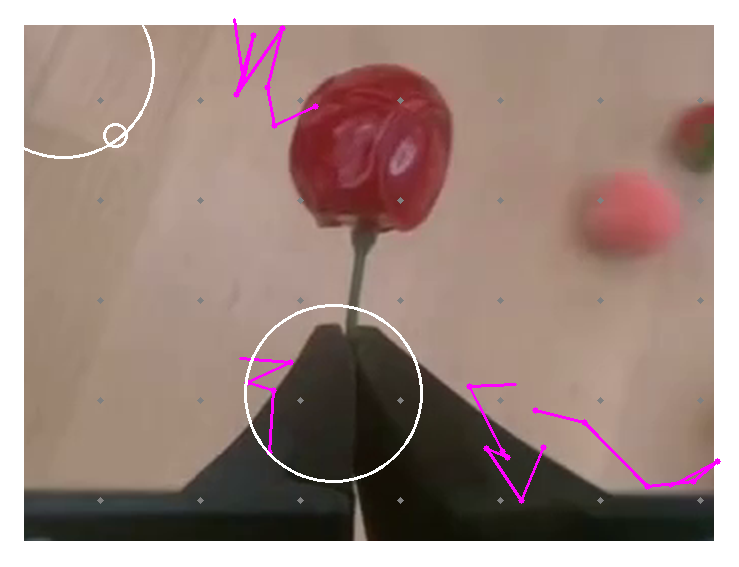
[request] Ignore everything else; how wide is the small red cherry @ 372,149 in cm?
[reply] 2.4cm
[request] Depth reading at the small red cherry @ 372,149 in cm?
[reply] 9.1cm
